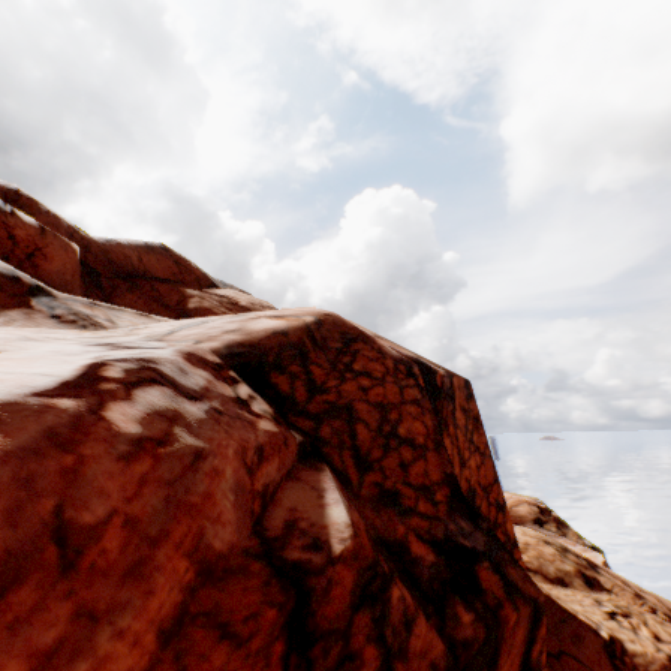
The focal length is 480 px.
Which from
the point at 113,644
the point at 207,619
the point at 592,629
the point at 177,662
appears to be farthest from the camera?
the point at 592,629

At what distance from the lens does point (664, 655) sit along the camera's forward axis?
1163 cm

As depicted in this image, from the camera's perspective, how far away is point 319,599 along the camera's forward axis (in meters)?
4.20

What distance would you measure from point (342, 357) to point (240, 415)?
2.93 metres

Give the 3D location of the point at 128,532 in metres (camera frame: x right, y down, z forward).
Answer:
(-1.42, 1.35, 3.11)

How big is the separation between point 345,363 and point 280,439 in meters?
2.62

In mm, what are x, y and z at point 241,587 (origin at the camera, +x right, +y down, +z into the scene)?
(-797, 2128, 3920)

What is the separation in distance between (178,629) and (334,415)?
3727 millimetres

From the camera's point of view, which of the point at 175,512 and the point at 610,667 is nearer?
the point at 175,512

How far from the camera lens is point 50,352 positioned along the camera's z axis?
5655 mm

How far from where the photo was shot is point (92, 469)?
9.53 ft

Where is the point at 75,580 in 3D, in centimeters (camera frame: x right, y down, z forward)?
(-155, 146, 267)

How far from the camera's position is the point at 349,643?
14.1ft

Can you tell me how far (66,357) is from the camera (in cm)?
522

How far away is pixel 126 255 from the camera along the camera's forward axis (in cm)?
2098

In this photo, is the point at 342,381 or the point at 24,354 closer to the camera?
the point at 24,354

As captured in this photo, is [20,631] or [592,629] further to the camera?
[592,629]

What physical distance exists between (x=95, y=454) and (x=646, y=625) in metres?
15.3

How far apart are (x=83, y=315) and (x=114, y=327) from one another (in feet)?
2.28

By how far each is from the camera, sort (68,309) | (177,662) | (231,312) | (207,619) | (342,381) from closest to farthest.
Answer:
1. (177,662)
2. (207,619)
3. (342,381)
4. (68,309)
5. (231,312)

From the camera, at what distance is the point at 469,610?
5672 millimetres

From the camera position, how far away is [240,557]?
4228 millimetres

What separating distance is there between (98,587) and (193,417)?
1832 millimetres
